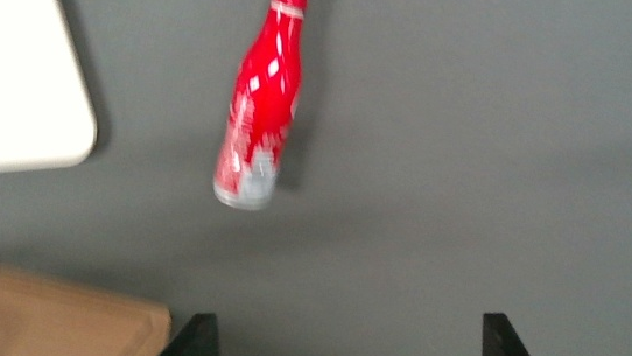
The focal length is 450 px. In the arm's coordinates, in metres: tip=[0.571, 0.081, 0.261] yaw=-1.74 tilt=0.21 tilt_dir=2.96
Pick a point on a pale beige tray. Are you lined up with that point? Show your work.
Pale beige tray: at (63, 335)
Going straight down, the gripper lands at: (363, 128)
Gap right in the picture ≈ -0.278 m
Gap up in the picture ≈ -0.172 m
Picture right, in the arm's axes = (cos(yaw), sin(yaw)) = (cos(-1.74), sin(-1.74)) = (-0.168, -0.986)
Picture up, in the arm's axes = (-sin(yaw), cos(yaw)) = (0.986, -0.168)
Move = gap right × picture right + gap up × picture up = -0.278 × (-0.168, -0.986) + (-0.172) × (0.986, -0.168) = (-0.123, 0.303) m
Goal = tip + move = (0.571, 0.081) + (-0.123, 0.303) = (0.448, 0.384) m
Distance to move = √((-0.123)² + 0.303²) = 0.327 m
Lined up (within 0.02 m)? 0.327 ≥ 0.02, so no
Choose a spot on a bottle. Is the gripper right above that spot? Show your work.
Bottle: at (268, 79)
Going straight down, the gripper lands at: (363, 128)
Gap right in the picture ≈ -0.072 m
Gap up in the picture ≈ 0.052 m
Picture right, in the arm's axes = (cos(yaw), sin(yaw)) = (cos(-1.74), sin(-1.74)) = (-0.168, -0.986)
Picture up, in the arm's axes = (-sin(yaw), cos(yaw)) = (0.986, -0.168)
Move = gap right × picture right + gap up × picture up = -0.072 × (-0.168, -0.986) + 0.052 × (0.986, -0.168) = (0.063, 0.062) m
Goal = tip + move = (0.571, 0.081) + (0.063, 0.062) = (0.634, 0.143) m
Distance to move = √(0.063² + 0.062²) = 0.088 m
Lined up (within 0.02 m)? 0.088 ≥ 0.02, so no
